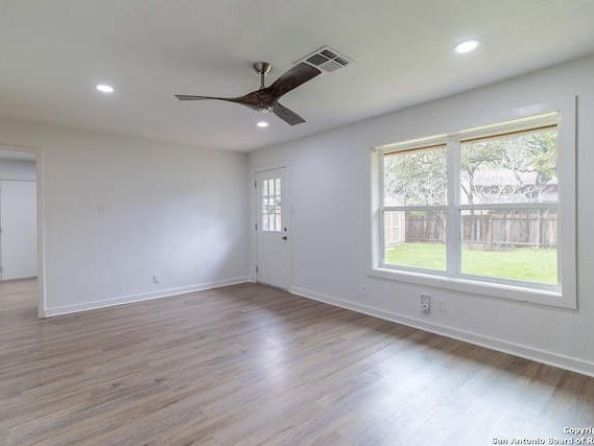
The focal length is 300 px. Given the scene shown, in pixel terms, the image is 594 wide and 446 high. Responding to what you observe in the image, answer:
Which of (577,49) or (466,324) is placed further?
(466,324)

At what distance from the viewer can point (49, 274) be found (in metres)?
3.98

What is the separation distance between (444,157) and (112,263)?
4659mm

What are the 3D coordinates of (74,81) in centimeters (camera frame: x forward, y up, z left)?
(268, 124, 195)

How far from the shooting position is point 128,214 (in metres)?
4.60

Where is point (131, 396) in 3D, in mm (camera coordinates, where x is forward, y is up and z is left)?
(2177, -1239, 1186)

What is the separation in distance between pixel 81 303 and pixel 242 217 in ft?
9.27

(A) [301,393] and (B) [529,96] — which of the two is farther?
(B) [529,96]

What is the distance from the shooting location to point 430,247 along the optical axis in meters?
3.46

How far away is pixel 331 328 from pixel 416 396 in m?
1.37

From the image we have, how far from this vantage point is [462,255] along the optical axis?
126 inches

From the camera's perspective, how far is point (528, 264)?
279 cm

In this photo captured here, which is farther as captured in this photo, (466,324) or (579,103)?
(466,324)

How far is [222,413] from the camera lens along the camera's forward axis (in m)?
1.98

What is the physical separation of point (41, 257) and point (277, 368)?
3470 mm

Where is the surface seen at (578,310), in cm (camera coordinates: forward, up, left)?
(240, -70, -225)

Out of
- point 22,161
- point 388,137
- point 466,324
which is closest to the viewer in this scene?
point 466,324

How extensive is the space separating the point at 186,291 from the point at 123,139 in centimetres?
258

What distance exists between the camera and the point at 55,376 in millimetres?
2455

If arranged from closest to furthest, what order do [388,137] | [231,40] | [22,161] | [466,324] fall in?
[231,40] → [466,324] → [388,137] → [22,161]

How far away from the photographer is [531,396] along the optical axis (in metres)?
2.10

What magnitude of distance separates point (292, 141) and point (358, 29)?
119 inches

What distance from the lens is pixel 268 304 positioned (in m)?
4.41
